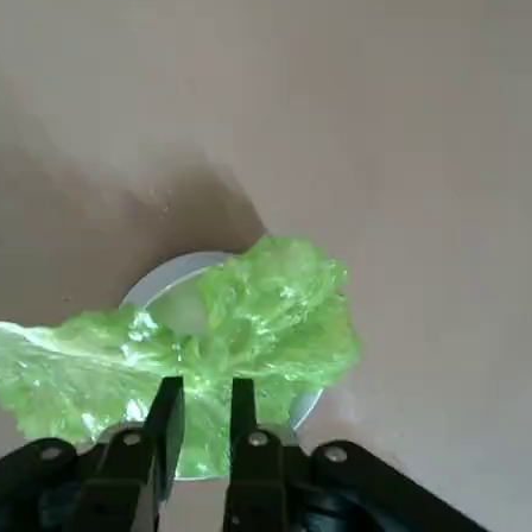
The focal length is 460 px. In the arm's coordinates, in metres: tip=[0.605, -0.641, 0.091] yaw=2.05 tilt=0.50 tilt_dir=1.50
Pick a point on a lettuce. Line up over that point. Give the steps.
Lettuce: pixel (209, 341)
Spot straight below the gripper: (202, 390)
Error right in the image ≈ 0.006 m
Error up in the image ≈ 0.014 m
Image right, in the arm's axes = (cos(yaw), sin(yaw)) = (cos(2.05), sin(2.05)) = (-0.461, 0.887)
Image up, in the arm's axes = (-sin(yaw), cos(yaw)) = (-0.887, -0.461)
Move = error right × image right + error up × image up = 0.006 × (-0.461, 0.887) + 0.014 × (-0.887, -0.461) = (-0.015, -0.001) m
Target = tip + move = (0.605, -0.641) + (-0.015, -0.001) = (0.590, -0.642) m
Distance to move = √((-0.015)² + (-0.001)²) = 0.015 m
Lined up before moving (within 0.02 m)? 0.015 < 0.02, so yes
